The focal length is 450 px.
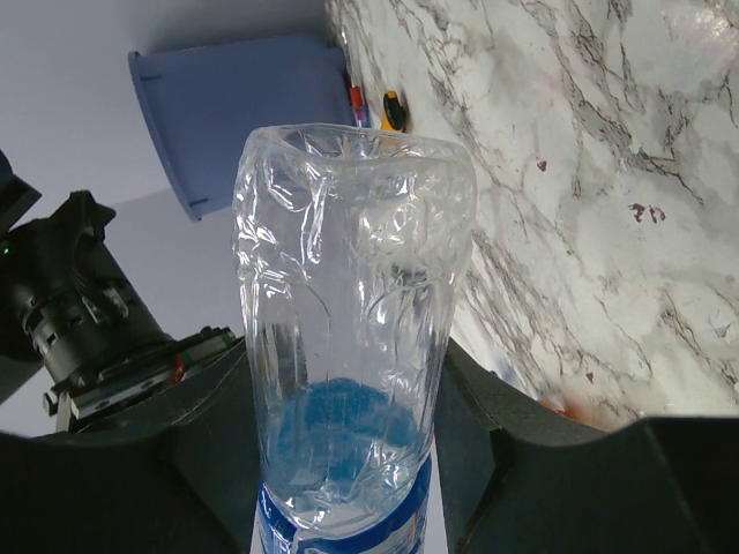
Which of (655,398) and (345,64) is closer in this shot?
(655,398)

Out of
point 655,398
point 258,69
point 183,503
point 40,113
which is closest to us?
point 183,503

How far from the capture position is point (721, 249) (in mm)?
197

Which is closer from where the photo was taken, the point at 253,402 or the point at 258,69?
the point at 253,402

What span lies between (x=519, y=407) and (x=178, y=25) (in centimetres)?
74.3

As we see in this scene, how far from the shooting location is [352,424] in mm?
108

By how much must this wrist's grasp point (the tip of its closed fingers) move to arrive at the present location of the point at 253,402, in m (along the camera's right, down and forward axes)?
(-0.024, 0.012, -0.033)

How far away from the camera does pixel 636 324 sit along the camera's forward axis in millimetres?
260

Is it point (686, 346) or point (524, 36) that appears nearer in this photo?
point (686, 346)

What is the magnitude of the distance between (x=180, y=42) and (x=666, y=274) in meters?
0.706

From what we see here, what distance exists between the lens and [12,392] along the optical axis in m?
0.264

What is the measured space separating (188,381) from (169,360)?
130 mm

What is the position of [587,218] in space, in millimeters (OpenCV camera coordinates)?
(129, -39, 273)

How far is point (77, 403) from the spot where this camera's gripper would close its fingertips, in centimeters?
13.1

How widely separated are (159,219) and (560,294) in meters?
0.834

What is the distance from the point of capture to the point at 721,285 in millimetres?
203

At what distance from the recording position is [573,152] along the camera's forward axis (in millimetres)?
266

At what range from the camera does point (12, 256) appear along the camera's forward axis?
0.239 metres

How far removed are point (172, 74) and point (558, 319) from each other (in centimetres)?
54.3

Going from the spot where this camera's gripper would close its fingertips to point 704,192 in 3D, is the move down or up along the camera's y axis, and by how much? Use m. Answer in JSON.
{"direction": "up", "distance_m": 0.059}

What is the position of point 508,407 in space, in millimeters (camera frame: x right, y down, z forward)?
(25, 23, 84)

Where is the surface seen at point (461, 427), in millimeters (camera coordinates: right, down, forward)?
(19, 31, 97)

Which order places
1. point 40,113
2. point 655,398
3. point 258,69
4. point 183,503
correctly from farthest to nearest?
point 40,113
point 258,69
point 655,398
point 183,503

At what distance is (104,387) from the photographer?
198mm

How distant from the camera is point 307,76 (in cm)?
61.5

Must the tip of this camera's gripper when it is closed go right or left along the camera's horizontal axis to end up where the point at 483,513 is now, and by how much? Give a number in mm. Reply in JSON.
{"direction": "right", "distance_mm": 26}

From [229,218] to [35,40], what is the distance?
41.8 cm
